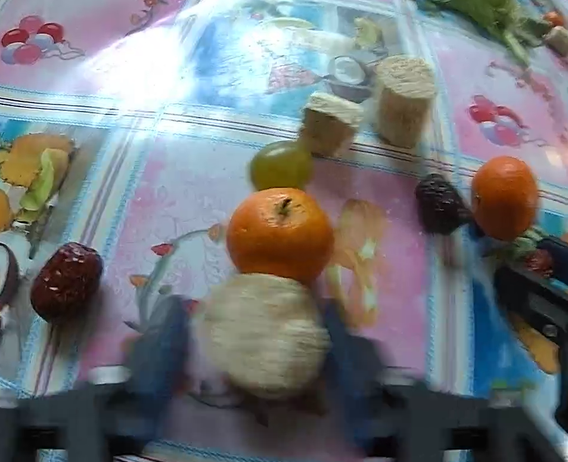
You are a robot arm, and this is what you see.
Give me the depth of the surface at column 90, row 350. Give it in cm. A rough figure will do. I'd say 11 cm.
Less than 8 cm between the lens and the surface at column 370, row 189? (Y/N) N
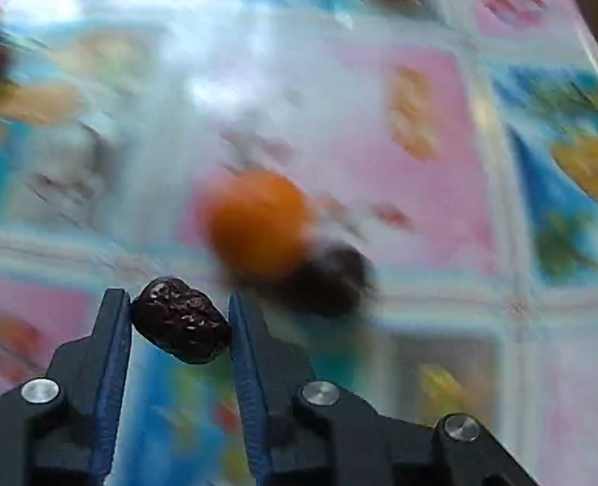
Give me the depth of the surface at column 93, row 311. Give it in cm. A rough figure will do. I'd say 15 cm.
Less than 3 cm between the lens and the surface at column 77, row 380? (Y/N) N
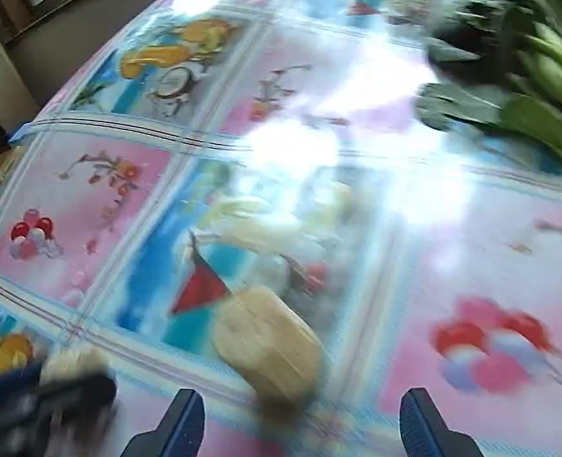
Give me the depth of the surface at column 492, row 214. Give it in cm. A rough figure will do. I'd say 17 cm.
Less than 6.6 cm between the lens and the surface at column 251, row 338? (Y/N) N
